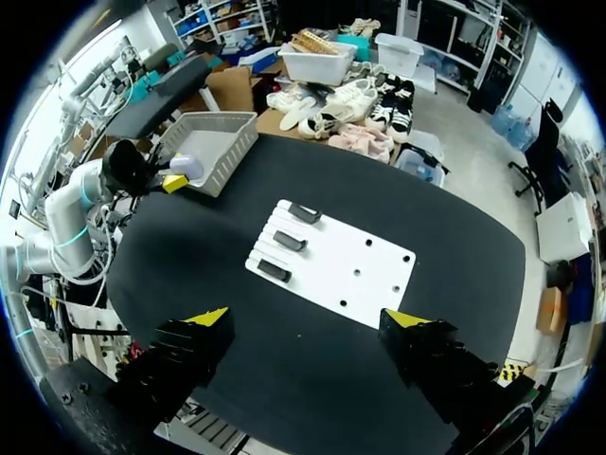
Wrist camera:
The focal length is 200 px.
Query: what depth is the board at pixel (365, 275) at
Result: roughly 34.7 cm
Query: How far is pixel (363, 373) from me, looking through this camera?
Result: roughly 29.7 cm
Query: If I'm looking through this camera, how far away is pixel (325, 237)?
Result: roughly 37.8 cm
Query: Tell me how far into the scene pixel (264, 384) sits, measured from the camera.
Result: roughly 30.8 cm
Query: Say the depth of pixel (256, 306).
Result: roughly 35.9 cm
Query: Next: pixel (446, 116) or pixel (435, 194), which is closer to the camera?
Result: pixel (435, 194)
